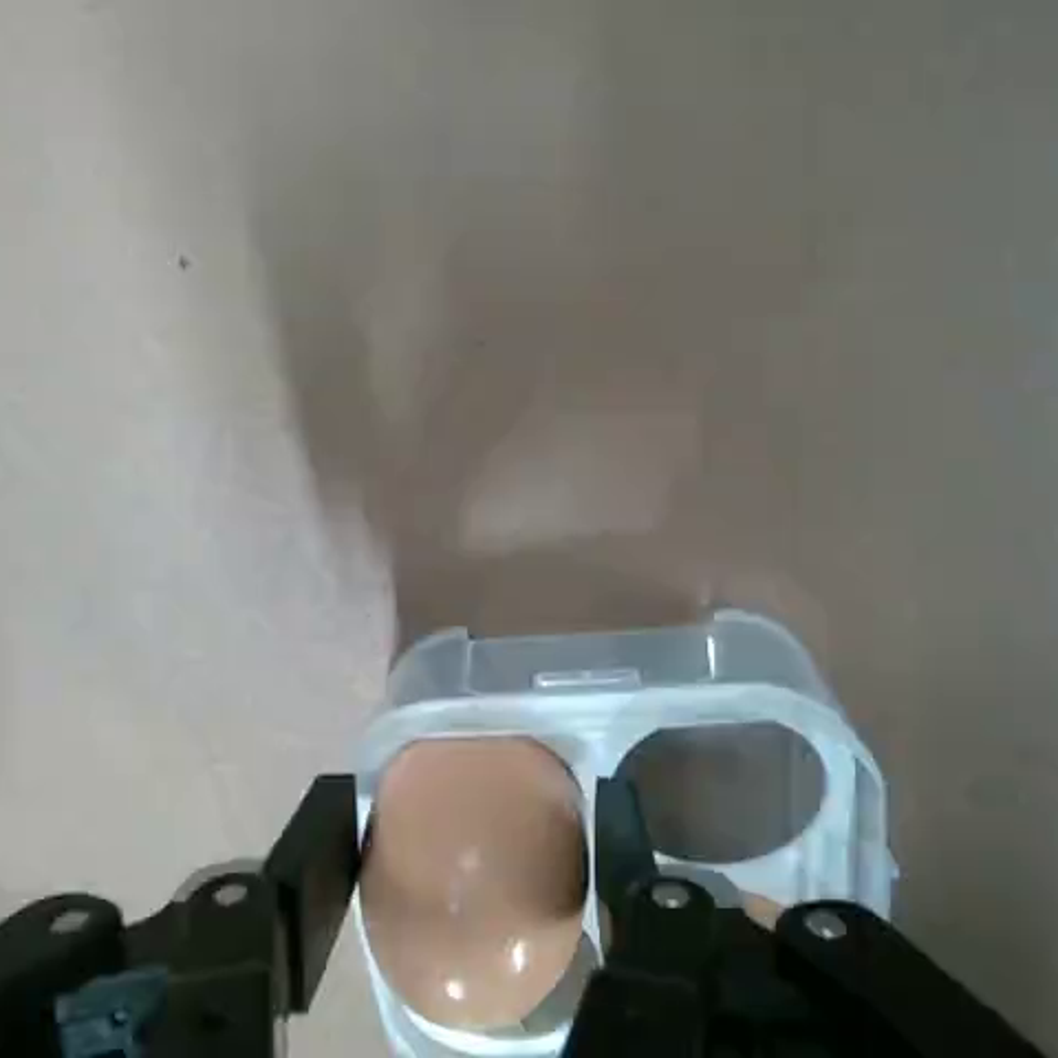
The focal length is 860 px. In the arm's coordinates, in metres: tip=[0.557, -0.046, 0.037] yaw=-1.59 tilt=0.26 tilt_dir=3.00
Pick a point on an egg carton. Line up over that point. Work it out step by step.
Egg carton: pixel (591, 693)
Where the gripper would land: (478, 818)
Gap right in the picture ~ 0.021 m
Gap up in the picture ~ 0.019 m
Picture right, in the arm's axes = (cos(yaw), sin(yaw)) = (cos(-1.59), sin(-1.59)) = (-0.019, -1.000)
Picture up, in the arm's axes = (-sin(yaw), cos(yaw)) = (1.000, -0.019)
Move = gap right * picture right + gap up * picture up = 0.021 * (-0.019, -1.000) + 0.019 * (1.000, -0.019) = (0.019, -0.021) m
Target = tip + move = (0.557, -0.046) + (0.019, -0.021) = (0.576, -0.067) m
Length of the move = sqrt(0.019**2 + (-0.021)**2) = 0.028 m
Lined up before the move (within 0.02 m)? 0.028 >= 0.02, so no
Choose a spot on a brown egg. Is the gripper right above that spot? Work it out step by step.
Brown egg: pixel (472, 860)
Where the gripper would land: (478, 818)
Gap right in the picture ~ 0.001 m
Gap up in the picture ~ 0.007 m (as if seen from straight overhead; perspective puts the point's pixel below the landing spot)
Picture right, in the arm's axes = (cos(yaw), sin(yaw)) = (cos(-1.59), sin(-1.59)) = (-0.019, -1.000)
Picture up, in the arm's axes = (-sin(yaw), cos(yaw)) = (1.000, -0.019)
Move = gap right * picture right + gap up * picture up = 0.001 * (-0.019, -1.000) + 0.007 * (1.000, -0.019) = (0.007, -0.001) m
Target = tip + move = (0.557, -0.046) + (0.007, -0.001) = (0.564, -0.047) m
Length of the move = sqrt(0.007**2 + (-0.001)**2) = 0.007 m
Lined up (within 0.02 m)? 0.007 < 0.02, so yes
